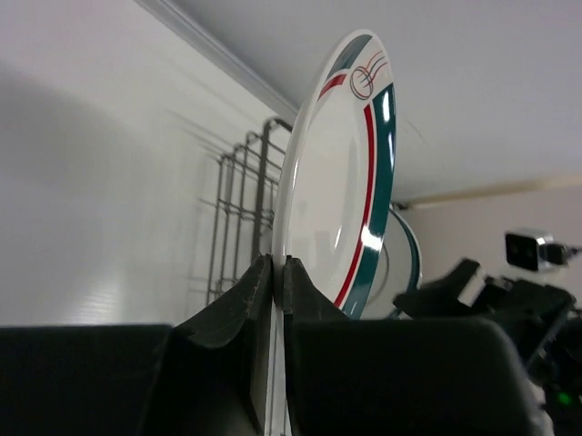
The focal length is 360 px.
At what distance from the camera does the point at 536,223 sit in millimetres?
1004

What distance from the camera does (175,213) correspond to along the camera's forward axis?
40.4 cm

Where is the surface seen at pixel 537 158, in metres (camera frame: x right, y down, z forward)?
(0.606, -0.149, 0.879)

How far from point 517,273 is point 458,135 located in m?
0.478

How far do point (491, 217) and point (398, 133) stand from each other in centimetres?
49.5

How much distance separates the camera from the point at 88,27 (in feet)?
1.132

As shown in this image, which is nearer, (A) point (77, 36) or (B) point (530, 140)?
(A) point (77, 36)

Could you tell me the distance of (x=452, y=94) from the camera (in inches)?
25.76

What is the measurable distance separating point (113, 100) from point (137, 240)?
14.4 centimetres

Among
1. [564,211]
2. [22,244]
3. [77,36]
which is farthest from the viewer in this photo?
[564,211]

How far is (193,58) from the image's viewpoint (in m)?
0.458

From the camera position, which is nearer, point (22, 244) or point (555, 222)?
point (22, 244)

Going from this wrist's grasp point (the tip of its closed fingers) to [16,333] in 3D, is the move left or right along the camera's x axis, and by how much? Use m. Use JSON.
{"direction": "left", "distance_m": 0.019}

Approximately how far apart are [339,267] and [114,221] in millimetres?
227

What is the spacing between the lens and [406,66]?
0.585m

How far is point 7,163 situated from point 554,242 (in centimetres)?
52.0

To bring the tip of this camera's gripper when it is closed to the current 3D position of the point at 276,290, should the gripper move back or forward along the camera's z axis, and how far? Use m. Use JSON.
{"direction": "back", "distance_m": 0.021}

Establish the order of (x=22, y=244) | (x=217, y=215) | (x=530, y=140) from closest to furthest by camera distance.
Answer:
(x=22, y=244) → (x=217, y=215) → (x=530, y=140)

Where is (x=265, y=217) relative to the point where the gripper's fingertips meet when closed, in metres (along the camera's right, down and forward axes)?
(-0.037, -0.020, 0.383)

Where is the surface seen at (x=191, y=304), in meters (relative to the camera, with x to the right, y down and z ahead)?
(-0.118, 0.099, 0.406)

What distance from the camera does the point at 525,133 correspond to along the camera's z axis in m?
0.775

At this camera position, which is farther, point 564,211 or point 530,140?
point 564,211

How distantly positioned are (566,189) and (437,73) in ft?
2.172

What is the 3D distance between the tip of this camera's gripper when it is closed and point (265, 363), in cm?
5.2

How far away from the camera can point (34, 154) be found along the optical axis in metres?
0.292

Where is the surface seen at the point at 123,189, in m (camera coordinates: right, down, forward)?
(-0.171, -0.029, 0.354)

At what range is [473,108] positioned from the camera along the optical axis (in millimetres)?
694
